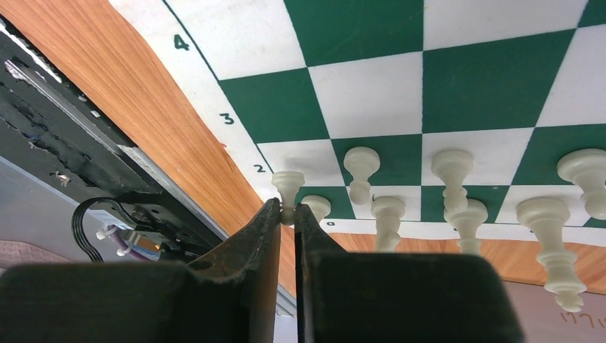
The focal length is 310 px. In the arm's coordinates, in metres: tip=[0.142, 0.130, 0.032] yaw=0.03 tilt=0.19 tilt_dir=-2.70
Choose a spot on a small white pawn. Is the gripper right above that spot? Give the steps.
Small white pawn: pixel (360, 162)
Going straight down, the gripper lands at: (295, 173)
Error right in the image ~ 0.032 m
Error up in the image ~ 0.024 m
Image right, in the arm's axes = (cos(yaw), sin(yaw)) = (cos(0.03), sin(0.03)) = (1.000, 0.030)
Image up, in the arm's axes = (-sin(yaw), cos(yaw)) = (-0.030, 1.000)
Move = error right * image right + error up * image up = 0.032 * (1.000, 0.030) + 0.024 * (-0.030, 1.000) = (0.031, 0.025) m
Goal = tip + move = (0.142, 0.130) + (0.031, 0.025) = (0.173, 0.155) m
Length of the move = sqrt(0.031**2 + 0.025**2) = 0.040 m
Lined up (within 0.02 m)? 0.040 >= 0.02, so no
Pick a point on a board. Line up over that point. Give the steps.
Board: pixel (316, 78)
Going straight down, the gripper lands at: (295, 173)
Error right in the image ~ 0.010 m
Error up in the image ~ 0.063 m
Image right, in the arm's axes = (cos(yaw), sin(yaw)) = (cos(0.03), sin(0.03)) = (1.000, 0.030)
Image up, in the arm's axes = (-sin(yaw), cos(yaw)) = (-0.030, 1.000)
Move = error right * image right + error up * image up = 0.010 * (1.000, 0.030) + 0.063 * (-0.030, 1.000) = (0.008, 0.063) m
Goal = tip + move = (0.142, 0.130) + (0.008, 0.063) = (0.150, 0.193) m
Length of the move = sqrt(0.008**2 + 0.063**2) = 0.064 m
Lined up before the move (within 0.02 m)? 0.064 >= 0.02, so no
